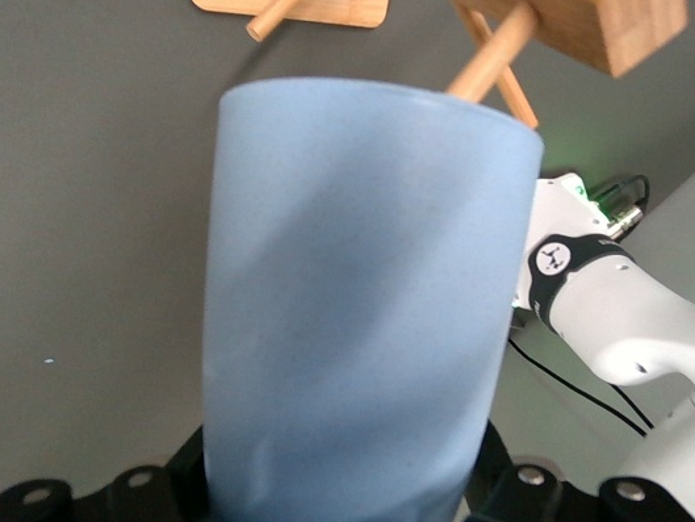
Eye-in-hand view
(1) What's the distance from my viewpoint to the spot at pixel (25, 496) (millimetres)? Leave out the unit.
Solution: 107
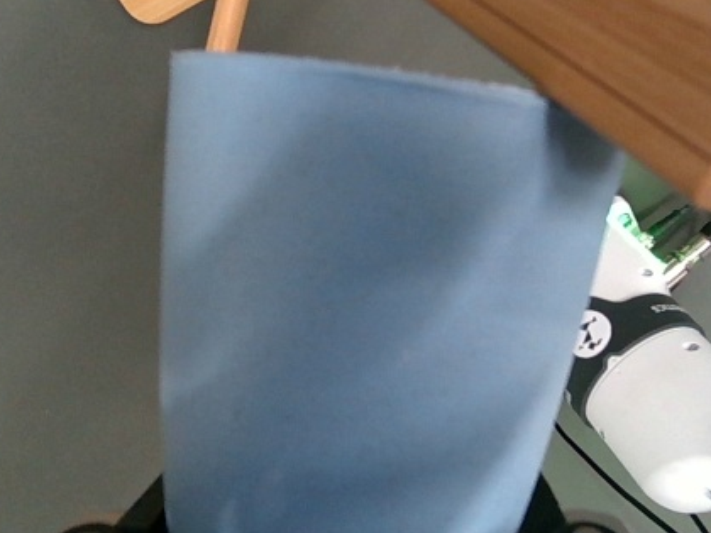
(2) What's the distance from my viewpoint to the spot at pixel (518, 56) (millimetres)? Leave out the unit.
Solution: 84
